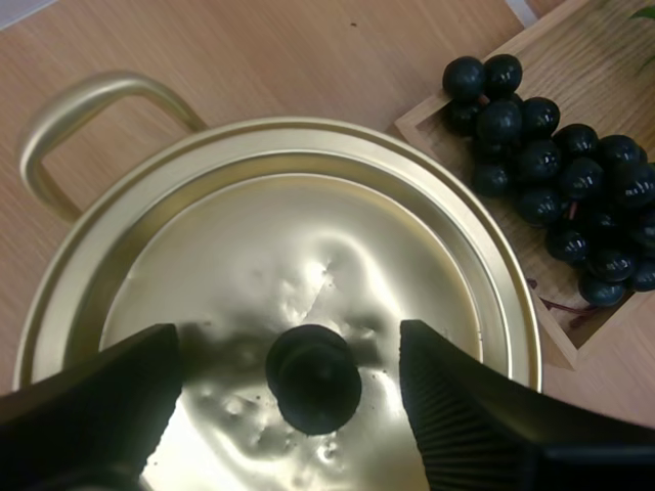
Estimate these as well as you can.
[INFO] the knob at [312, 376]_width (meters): 0.024
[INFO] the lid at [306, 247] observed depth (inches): 5.4
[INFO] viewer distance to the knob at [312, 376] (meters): 0.105
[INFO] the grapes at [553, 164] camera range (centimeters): 18.5
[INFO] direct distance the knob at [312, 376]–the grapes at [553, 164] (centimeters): 15.3
